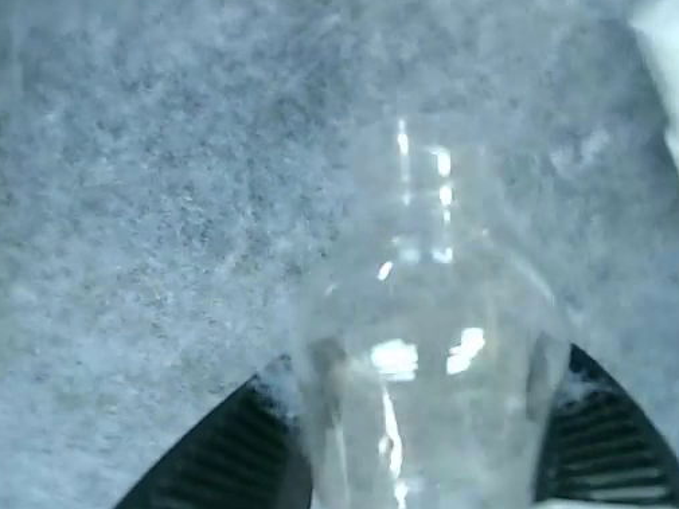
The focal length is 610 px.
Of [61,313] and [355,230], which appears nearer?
[355,230]

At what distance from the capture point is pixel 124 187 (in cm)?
13.6

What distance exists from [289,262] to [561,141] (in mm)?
66

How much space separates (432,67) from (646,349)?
90 millimetres

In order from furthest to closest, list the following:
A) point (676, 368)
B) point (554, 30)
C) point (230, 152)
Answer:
point (676, 368) → point (230, 152) → point (554, 30)

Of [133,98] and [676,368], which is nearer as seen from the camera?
[133,98]

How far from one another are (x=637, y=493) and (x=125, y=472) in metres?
0.169

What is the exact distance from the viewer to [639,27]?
0.321 feet

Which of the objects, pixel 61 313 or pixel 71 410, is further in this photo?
pixel 71 410

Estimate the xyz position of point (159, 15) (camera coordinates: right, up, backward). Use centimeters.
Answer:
(-3.3, 4.3, -11.3)

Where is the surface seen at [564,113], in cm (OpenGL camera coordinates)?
(4.3, 2.7, -11.4)

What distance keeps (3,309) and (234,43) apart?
0.099m

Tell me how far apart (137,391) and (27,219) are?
59mm

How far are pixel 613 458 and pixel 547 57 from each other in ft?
0.227

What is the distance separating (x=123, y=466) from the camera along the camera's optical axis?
0.658 ft

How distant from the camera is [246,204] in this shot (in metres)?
0.135

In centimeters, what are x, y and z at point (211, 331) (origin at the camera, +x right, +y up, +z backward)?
(-3.3, -2.0, -16.0)

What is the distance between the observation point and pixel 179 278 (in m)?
0.150

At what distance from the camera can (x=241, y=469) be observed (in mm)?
94

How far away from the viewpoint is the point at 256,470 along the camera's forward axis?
3.72 inches

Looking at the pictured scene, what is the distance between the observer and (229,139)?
0.126m

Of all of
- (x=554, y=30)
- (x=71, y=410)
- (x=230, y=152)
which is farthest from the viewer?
(x=71, y=410)

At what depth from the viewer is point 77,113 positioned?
0.127m
